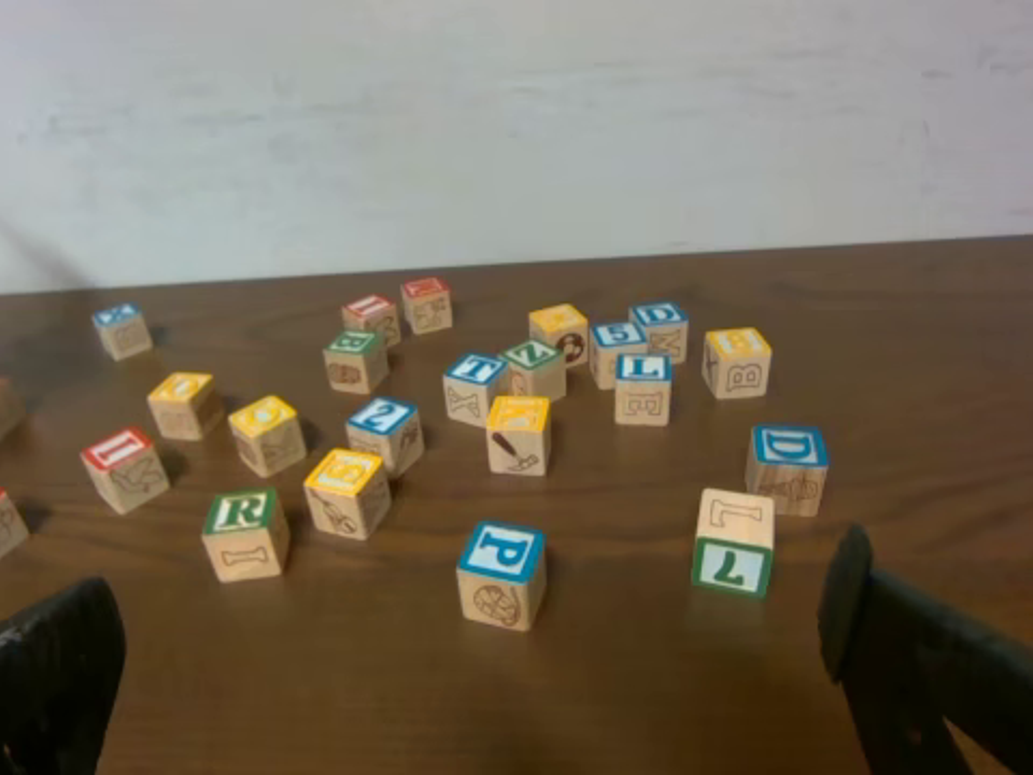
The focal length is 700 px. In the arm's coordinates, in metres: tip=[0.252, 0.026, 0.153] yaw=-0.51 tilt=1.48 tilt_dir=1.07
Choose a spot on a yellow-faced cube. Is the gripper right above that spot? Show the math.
Yellow-faced cube: pixel (734, 347)
Going straight down, the gripper lands: below the image
Offset right in the image: about 0.140 m
Offset up in the image: about 0.297 m
Image right, in the arm's axes = (cos(yaw), sin(yaw)) = (cos(-0.51), sin(-0.51)) = (0.873, -0.488)
Image up, in the arm's axes = (-sin(yaw), cos(yaw)) = (0.488, 0.873)
Move = offset right * image right + offset up * image up = 0.140 * (0.873, -0.488) + 0.297 * (0.488, 0.873) = (0.267, 0.191) m
Target = tip + move = (0.252, 0.026) + (0.267, 0.191) = (0.519, 0.217) m
Length of the move = sqrt(0.267^2 + 0.191^2) = 0.328 m
Lined up (within 0.02 m)? 0.328 >= 0.02, so no
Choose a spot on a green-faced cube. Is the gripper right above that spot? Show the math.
Green-faced cube: pixel (246, 537)
Going straight down, the gripper lands: below the image
Offset right in the image: about -0.116 m
Offset up in the image: about 0.173 m
Image right, in the arm's axes = (cos(yaw), sin(yaw)) = (cos(-0.51), sin(-0.51)) = (0.873, -0.488)
Image up, in the arm's axes = (-sin(yaw), cos(yaw)) = (0.488, 0.873)
Move = offset right * image right + offset up * image up = -0.116 * (0.873, -0.488) + 0.173 * (0.488, 0.873) = (-0.017, 0.208) m
Target = tip + move = (0.252, 0.026) + (-0.017, 0.208) = (0.235, 0.234) m
Length of the move = sqrt((-0.017)^2 + 0.208^2) = 0.209 m
Lined up (within 0.02 m)? 0.209 >= 0.02, so no
